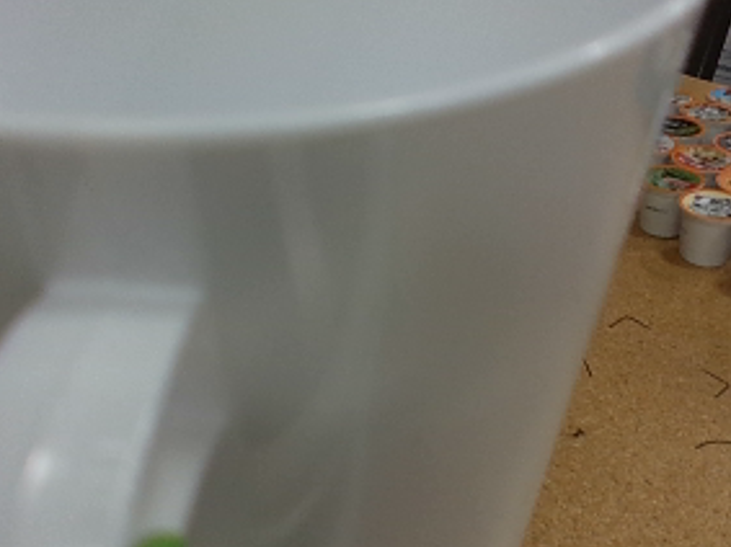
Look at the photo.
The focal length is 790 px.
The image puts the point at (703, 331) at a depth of 52.8 centimeters.
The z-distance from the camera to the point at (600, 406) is 47.2 centimeters.
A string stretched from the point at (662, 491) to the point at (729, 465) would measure 4.5 centimeters.
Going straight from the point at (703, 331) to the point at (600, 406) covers 11.0 centimeters.
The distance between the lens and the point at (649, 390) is 48.1 centimeters.
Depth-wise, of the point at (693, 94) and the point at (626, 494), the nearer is the point at (626, 494).
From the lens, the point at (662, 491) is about 41.7 centimeters away.
